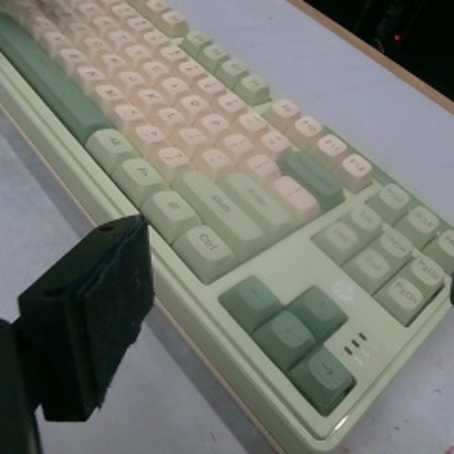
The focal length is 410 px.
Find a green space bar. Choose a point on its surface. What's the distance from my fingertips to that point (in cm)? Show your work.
Where the fingertips would meet: at (302, 250), depth ≈ 11.2 cm
Green space bar: at (74, 108), depth ≈ 19.9 cm
Ahead = object depth − fingertip depth = 19.9 − 11.2 = 8.7 cm
Right of the fingertips ≈ -10.4 cm
Down from the fingertips ≈ -6.4 cm
Total distance = √(ahead² + right² + down²) = √(8.7² + (-10.4)² + (-6.4)²) = 15.0 cm
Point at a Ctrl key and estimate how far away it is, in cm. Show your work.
Location: (205, 252)
Opposite edges: (188, 232), (222, 273)
Apparent size = √((222 − 188)² + (273 − 232)²) = 53 px
Actual size ≈ 2.1 cm
Depth = focal length × actual size ÷ apparent size = 410 × 2.1 ÷ 53 = 16.2 cm
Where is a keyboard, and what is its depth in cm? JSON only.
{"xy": [305, 248], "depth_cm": 18.8}
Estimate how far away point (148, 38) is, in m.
0.26
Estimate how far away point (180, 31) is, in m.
0.28
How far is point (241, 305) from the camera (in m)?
0.15
